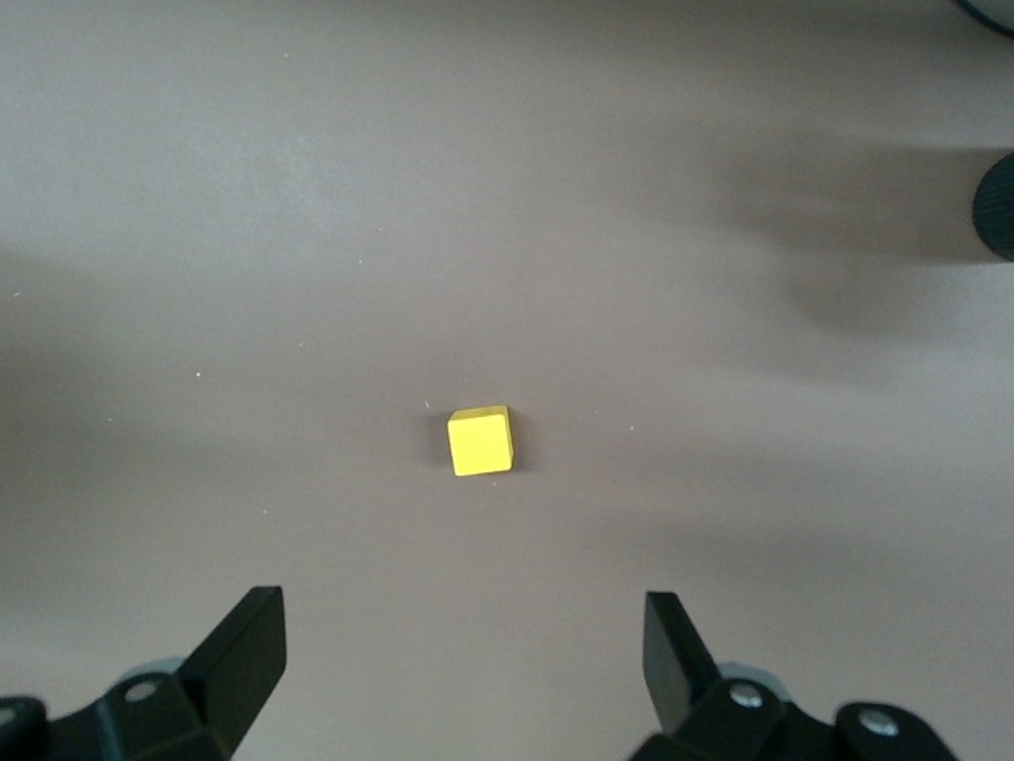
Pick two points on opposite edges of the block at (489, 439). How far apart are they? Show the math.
Physical size ≈ 5.6 cm
Edge pixels: (448, 445), (512, 437)
Size in pixels = √((512 - 448)² + (445 - 437)²) = 64 px
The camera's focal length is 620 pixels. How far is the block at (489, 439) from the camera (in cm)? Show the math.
Distance = focal length × physical size / size in pixels = 620 × 5.6 / 64 = 54.2 cm
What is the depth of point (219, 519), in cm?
59.7
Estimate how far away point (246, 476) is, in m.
0.589
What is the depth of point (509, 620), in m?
0.598
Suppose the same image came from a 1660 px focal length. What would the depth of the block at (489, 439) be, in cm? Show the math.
Distance = focal length × physical size / size in pixels = 1660 × 5.6 / 64 = 145.2 cm
